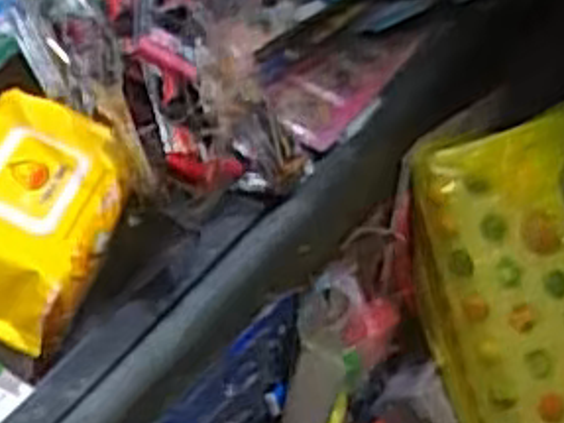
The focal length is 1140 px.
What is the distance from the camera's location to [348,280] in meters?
1.07

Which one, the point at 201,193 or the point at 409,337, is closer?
the point at 201,193

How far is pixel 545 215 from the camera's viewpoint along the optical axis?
112.6 centimetres

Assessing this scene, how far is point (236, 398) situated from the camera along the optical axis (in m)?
0.85

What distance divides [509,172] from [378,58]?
0.551 ft

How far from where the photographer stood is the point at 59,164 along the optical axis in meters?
0.75

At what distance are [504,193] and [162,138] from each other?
0.46 m

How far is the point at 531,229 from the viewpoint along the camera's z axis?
1126 millimetres

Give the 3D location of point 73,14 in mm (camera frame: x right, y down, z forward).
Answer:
(-158, -150, 851)

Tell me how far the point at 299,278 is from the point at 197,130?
0.691 ft

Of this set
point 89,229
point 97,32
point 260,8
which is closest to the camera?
point 89,229

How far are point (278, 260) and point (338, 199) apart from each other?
115 mm

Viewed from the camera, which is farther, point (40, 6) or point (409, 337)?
point (409, 337)

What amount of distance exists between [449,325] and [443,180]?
14.0 cm

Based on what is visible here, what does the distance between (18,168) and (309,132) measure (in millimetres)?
321

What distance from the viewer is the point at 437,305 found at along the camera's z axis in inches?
43.82

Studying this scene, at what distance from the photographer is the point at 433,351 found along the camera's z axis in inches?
44.77

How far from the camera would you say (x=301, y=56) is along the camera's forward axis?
3.446 feet

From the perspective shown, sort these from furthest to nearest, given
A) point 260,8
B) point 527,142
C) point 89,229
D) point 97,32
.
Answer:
point 527,142 → point 260,8 → point 97,32 → point 89,229

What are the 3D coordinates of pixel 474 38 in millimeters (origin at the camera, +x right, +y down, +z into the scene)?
(210, -190, 1283)

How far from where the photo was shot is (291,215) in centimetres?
91.8

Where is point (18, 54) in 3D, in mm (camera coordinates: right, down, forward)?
(-195, -117, 829)

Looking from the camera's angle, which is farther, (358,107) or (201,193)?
(358,107)
